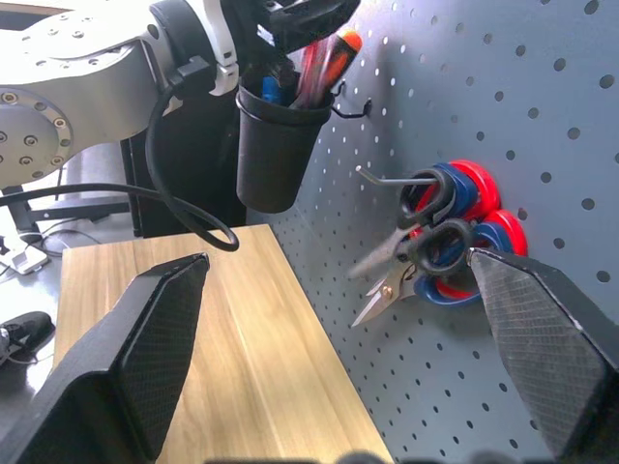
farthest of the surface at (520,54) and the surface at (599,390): the surface at (520,54)
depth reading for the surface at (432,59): 27.2 centimetres
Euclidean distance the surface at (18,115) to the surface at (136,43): 7.0 centimetres
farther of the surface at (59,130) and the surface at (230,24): the surface at (230,24)
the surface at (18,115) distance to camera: 18.5 centimetres
